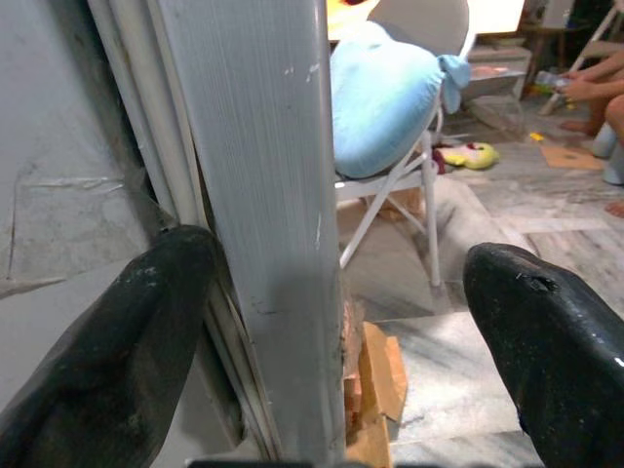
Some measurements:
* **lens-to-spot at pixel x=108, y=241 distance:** 0.10 m.
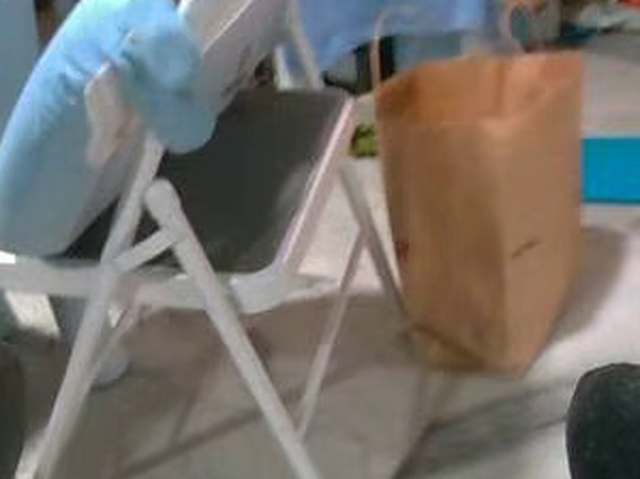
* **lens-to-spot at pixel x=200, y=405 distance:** 1.18 m.
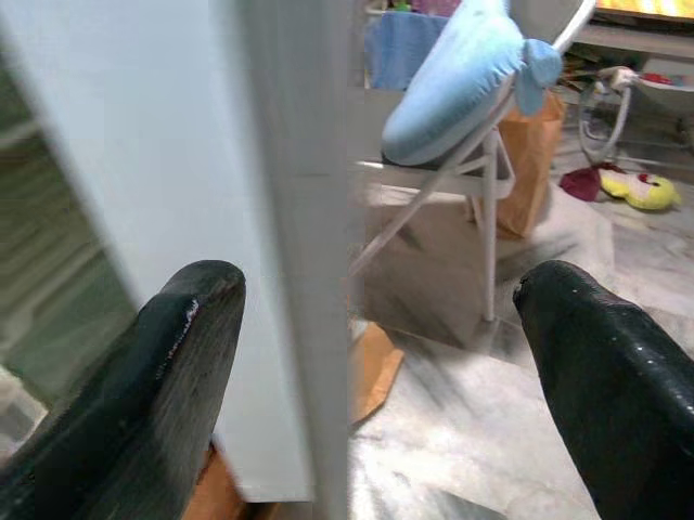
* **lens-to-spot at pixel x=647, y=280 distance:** 1.18 m.
